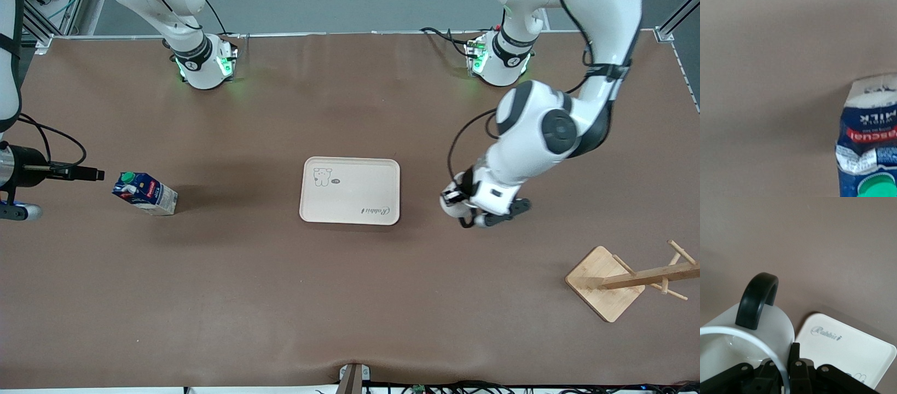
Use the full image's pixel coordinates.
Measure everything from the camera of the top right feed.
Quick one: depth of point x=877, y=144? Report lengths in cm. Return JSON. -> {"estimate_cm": 28.0}
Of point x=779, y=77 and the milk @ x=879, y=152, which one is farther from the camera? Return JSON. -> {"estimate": "point x=779, y=77"}
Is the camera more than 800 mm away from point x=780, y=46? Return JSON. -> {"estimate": false}
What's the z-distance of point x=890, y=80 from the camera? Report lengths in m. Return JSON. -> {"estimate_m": 0.408}
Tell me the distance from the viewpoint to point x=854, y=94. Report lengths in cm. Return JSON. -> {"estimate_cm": 39.8}
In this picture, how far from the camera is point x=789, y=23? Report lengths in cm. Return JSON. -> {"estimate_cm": 45.3}
